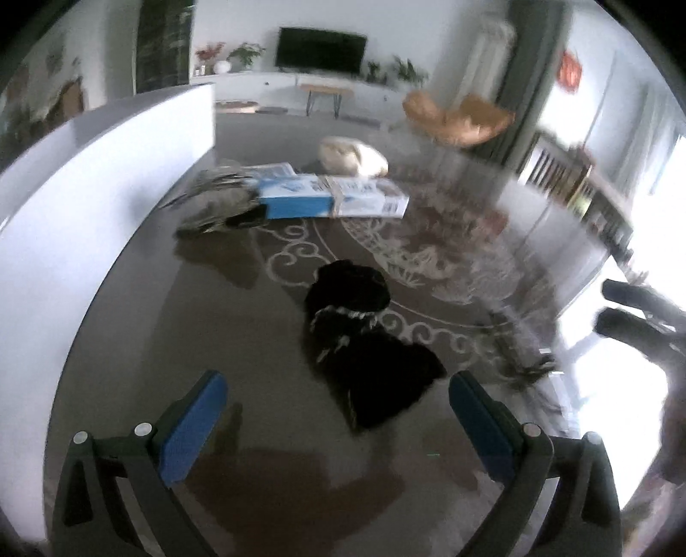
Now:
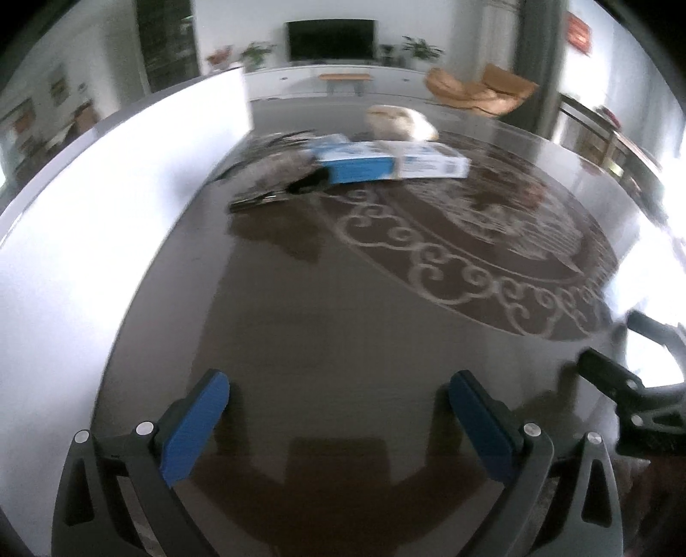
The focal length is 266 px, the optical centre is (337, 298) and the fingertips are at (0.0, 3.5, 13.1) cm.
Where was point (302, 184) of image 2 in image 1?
[240, 219]
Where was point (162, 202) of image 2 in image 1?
[115, 223]
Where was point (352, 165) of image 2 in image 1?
[290, 202]
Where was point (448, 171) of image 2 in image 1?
[386, 211]
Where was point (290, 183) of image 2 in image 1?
[228, 218]
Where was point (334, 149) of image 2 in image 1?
[276, 184]
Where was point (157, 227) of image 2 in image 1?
[110, 247]
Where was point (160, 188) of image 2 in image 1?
[114, 210]
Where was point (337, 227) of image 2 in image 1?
[267, 263]
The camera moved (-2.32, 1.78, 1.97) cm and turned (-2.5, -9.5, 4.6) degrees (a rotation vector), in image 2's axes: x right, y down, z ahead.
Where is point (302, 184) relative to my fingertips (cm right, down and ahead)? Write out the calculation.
Same point in image 1: (240, 219)
Lens distortion: too large to triangulate
Depth ≈ 18.0 cm
Right of the camera ≈ -2.5 cm
Down from the camera ≈ -8.4 cm
Offset = (right, down, depth) - fingertips = (-2.5, -8.4, 18.0) - (0.0, 3.5, 13.1) = (-2.5, -11.9, 4.9) cm
Is that point where the fingertips would close? no
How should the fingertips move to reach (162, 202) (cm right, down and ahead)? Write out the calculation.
Same point in image 1: (115, 223)
Lens distortion: too large to triangulate
Depth ≈ 16.7 cm
Right of the camera ≈ -13.9 cm
Down from the camera ≈ -7.6 cm
Offset = (right, down, depth) - fingertips = (-13.9, -7.6, 16.7) - (0.0, 3.5, 13.1) = (-13.9, -11.1, 3.6) cm
Is that point where the fingertips would close? no
